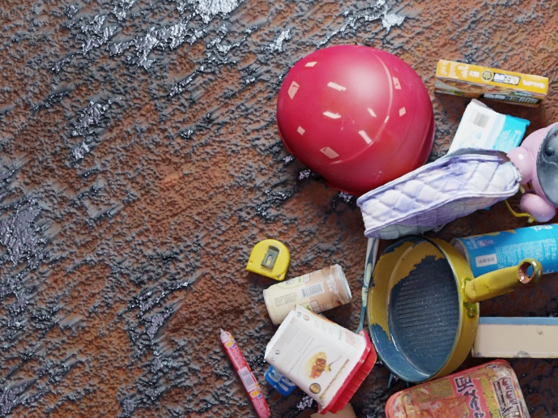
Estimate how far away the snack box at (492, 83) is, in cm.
104.6
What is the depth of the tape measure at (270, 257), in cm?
108.0
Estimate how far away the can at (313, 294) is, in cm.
106.2
